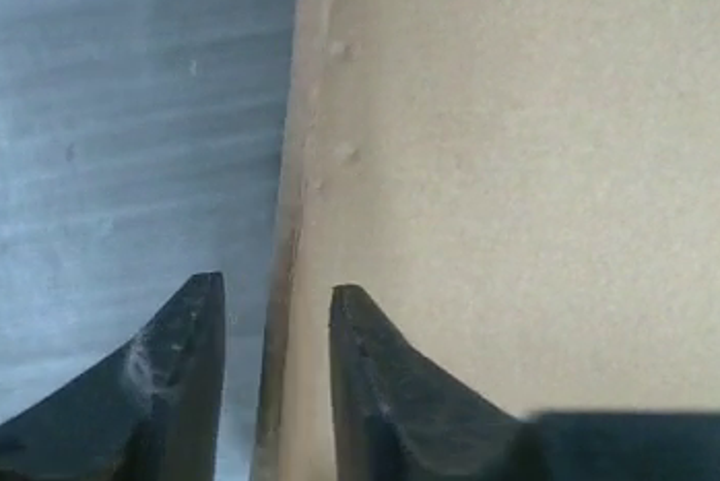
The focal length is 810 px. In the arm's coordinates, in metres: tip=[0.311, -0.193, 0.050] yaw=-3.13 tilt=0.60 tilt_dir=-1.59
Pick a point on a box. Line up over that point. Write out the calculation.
Box: at (615, 108)
Where the gripper would land: (266, 226)
Offset right in the image ≈ 0.076 m
Offset up in the image ≈ 0.027 m
Image right, in the arm's axes = (cos(yaw), sin(yaw)) = (cos(-3.13), sin(-3.13)) = (-1.000, -0.012)
Image up, in the arm's axes = (-sin(yaw), cos(yaw)) = (0.012, -1.000)
Move = offset right · image right + offset up · image up = 0.076 · (-1.000, -0.012) + 0.027 · (0.012, -1.000) = (-0.076, -0.028) m
Goal = tip + move = (0.311, -0.193) + (-0.076, -0.028) = (0.235, -0.221) m
Length of the move = √((-0.076)² + (-0.028)²) = 0.081 m
Lined up before moving (within 0.02 m)? 0.081 ≥ 0.02, so no
